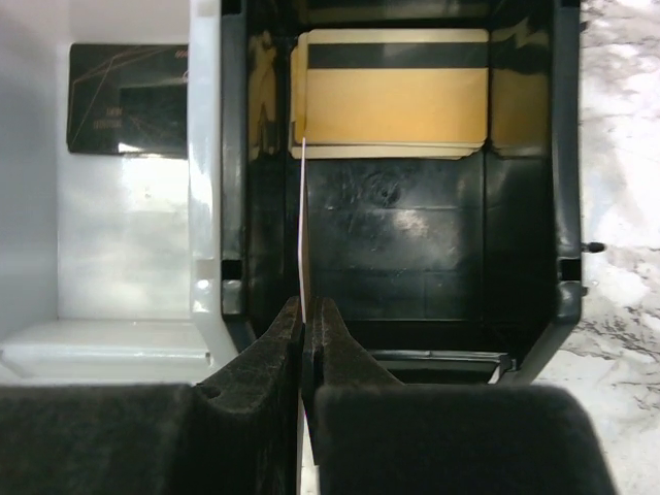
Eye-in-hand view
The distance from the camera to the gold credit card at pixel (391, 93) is 21 cm.
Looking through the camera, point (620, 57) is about 22 cm away.
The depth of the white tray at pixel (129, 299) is 23 cm.
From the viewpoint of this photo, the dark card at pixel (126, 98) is 23 cm away.
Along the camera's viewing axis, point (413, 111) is 21 cm out.
